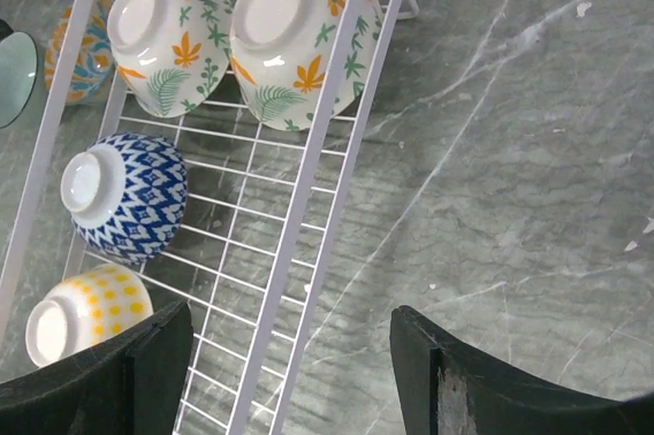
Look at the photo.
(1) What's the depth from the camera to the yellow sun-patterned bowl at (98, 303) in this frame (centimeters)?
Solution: Around 35.0 centimeters
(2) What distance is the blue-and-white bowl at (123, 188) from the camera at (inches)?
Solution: Around 13.4 inches
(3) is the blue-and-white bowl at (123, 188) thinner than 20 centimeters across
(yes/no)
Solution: Yes
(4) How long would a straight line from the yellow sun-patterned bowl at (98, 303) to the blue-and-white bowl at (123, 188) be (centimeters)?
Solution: Around 9.1 centimeters
